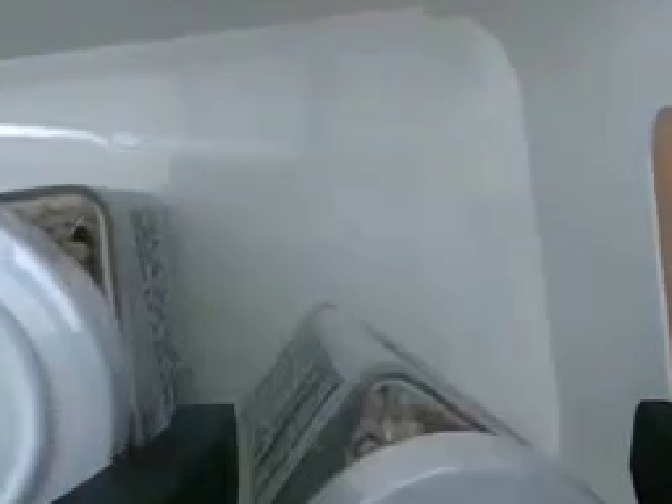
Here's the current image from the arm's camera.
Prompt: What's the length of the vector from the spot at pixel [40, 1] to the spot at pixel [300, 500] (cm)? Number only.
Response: 10.9

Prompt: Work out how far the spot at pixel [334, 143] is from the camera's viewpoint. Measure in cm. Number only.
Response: 19.5

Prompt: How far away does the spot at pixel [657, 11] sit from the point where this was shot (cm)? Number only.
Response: 15.1

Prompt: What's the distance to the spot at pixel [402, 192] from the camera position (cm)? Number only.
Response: 19.7

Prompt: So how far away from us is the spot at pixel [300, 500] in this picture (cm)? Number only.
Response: 9.8

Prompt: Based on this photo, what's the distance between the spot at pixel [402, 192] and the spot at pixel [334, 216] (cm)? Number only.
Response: 1.7

